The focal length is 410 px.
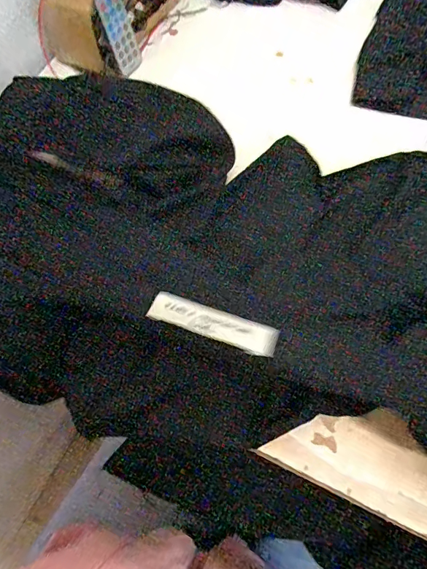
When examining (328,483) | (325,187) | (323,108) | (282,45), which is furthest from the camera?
(282,45)

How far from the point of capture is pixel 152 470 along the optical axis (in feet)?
1.35

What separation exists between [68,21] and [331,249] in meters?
0.39

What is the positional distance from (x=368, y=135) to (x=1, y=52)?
422mm

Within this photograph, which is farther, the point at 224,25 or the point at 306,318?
the point at 224,25

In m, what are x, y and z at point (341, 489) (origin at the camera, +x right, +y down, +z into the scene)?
(0.091, 0.147, 0.298)

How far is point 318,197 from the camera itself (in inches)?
15.96

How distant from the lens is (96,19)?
442 millimetres

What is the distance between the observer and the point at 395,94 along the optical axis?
460mm

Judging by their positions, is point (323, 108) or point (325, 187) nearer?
point (325, 187)

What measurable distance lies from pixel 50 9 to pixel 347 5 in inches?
14.16

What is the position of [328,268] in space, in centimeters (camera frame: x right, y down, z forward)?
(11.4, -1.6, 41.6)

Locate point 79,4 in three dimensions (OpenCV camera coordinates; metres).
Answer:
(-0.152, -0.320, 0.466)

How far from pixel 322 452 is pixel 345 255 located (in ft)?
0.63

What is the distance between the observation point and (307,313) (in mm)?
421

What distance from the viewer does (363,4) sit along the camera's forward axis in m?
0.52

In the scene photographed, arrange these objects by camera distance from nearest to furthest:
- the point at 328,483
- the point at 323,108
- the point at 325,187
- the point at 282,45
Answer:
the point at 328,483
the point at 325,187
the point at 323,108
the point at 282,45

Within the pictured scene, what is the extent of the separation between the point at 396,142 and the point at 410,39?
162 mm

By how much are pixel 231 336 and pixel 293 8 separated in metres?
0.50

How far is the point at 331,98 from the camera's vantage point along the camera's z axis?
46.2 centimetres

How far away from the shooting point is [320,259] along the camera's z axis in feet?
1.36

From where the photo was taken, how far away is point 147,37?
51.3 cm

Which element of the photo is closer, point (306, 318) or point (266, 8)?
point (306, 318)
